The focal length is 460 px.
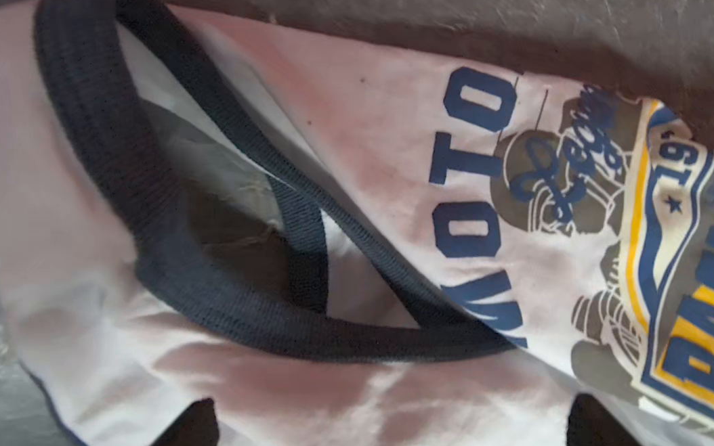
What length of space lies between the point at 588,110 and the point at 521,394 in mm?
101

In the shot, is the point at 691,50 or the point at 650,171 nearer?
the point at 650,171

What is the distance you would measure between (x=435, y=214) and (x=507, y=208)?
2.7 centimetres

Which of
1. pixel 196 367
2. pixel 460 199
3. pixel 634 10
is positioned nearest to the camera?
pixel 196 367

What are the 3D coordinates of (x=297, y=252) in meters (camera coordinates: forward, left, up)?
(0.182, 0.023, -0.009)

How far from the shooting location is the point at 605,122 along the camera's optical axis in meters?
0.17

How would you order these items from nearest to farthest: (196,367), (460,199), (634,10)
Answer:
(196,367)
(460,199)
(634,10)

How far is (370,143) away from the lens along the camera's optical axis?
0.526ft

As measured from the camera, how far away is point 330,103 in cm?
15.9

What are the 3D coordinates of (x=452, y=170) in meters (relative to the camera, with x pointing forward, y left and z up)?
(0.164, -0.035, 0.019)

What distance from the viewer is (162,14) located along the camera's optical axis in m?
0.14

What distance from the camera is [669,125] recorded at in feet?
0.56

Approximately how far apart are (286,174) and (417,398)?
0.08m

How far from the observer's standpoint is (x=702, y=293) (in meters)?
0.17

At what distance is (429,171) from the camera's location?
163 mm

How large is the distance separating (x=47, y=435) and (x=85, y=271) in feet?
0.25

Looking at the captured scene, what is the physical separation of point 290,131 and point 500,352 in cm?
10.4

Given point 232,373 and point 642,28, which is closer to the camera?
point 232,373

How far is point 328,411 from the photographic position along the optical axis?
0.15 m

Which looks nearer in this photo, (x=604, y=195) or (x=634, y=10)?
(x=604, y=195)

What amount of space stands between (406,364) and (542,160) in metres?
0.08

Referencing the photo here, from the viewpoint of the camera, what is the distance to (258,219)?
0.587 ft

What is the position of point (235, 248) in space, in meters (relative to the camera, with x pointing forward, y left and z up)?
(0.179, 0.045, -0.008)
